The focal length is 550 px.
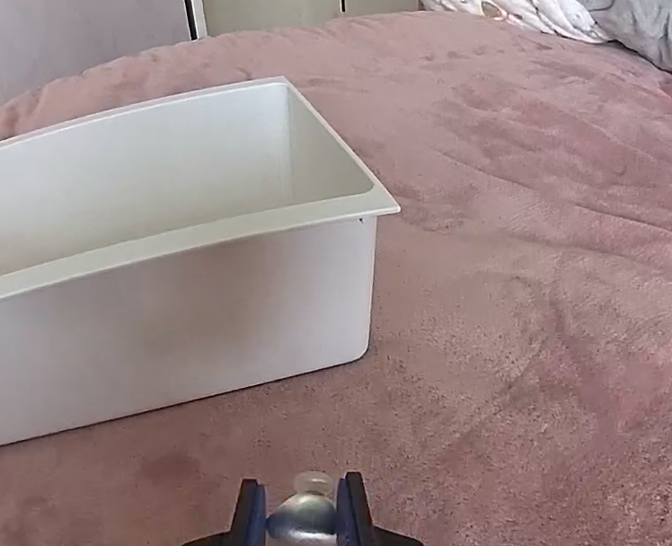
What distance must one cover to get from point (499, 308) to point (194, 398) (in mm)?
174

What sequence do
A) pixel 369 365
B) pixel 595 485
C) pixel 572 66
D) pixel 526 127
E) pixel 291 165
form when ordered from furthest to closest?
pixel 572 66 → pixel 526 127 → pixel 291 165 → pixel 369 365 → pixel 595 485

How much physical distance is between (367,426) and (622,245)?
23.9cm

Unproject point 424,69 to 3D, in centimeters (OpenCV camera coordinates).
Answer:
(10.8, -24.8, 63.3)

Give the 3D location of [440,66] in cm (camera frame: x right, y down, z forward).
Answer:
(13.1, -26.1, 64.8)

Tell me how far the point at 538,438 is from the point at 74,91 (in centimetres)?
58.3

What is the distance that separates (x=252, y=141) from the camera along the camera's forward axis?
359 millimetres

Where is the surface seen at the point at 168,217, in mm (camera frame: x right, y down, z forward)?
(-115, -40, 369)

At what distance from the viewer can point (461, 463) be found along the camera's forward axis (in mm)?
222

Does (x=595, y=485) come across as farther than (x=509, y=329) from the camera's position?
No

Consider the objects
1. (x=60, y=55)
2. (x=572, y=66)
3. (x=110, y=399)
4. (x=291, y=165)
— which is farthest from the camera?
(x=60, y=55)

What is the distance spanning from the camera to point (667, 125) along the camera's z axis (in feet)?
1.857

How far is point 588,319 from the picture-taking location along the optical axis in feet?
0.961

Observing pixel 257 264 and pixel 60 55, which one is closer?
pixel 257 264

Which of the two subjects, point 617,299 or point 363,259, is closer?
point 363,259

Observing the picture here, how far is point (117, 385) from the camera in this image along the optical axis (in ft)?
0.780

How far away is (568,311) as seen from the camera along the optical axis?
301 millimetres

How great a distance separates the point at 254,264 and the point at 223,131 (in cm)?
16.2

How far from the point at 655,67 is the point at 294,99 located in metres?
0.734

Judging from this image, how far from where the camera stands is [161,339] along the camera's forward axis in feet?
0.753

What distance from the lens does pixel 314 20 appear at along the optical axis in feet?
8.449

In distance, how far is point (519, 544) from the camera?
18.7 centimetres

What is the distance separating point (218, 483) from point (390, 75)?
0.515 metres
